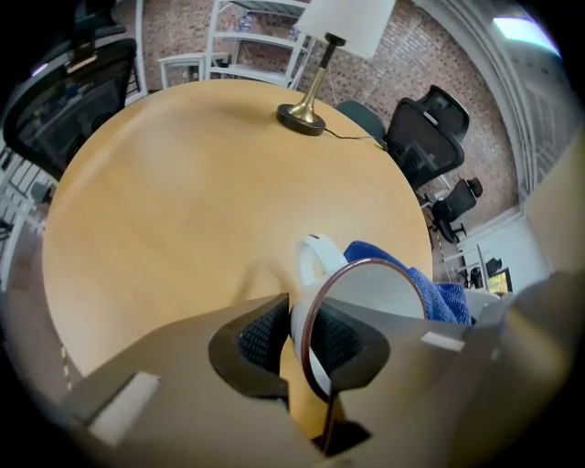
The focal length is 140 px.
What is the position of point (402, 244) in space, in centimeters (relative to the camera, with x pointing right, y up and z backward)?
(22.2, -3.0, -24.4)

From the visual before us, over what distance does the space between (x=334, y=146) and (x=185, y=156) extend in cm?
32.2

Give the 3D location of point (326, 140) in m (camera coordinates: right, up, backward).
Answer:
(0.081, 0.233, -0.318)

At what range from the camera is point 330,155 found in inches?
11.21

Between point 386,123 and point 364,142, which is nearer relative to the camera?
point 364,142

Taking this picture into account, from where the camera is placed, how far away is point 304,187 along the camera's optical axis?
0.701 ft

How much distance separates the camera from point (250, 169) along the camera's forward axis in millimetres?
195

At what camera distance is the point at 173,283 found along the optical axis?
10.5 centimetres

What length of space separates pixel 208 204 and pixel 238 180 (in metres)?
0.053

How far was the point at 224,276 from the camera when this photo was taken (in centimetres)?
12.6

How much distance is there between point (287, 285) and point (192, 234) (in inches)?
4.67

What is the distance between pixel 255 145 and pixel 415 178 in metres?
0.969

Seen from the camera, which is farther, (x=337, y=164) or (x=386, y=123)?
(x=386, y=123)

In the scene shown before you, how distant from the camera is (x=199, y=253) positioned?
0.414 ft

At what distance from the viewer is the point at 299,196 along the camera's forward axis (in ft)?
0.663

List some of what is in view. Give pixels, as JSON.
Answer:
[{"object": "white mug", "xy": [375, 293]}]

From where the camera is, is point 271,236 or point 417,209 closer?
point 271,236

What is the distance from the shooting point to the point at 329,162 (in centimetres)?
27.2
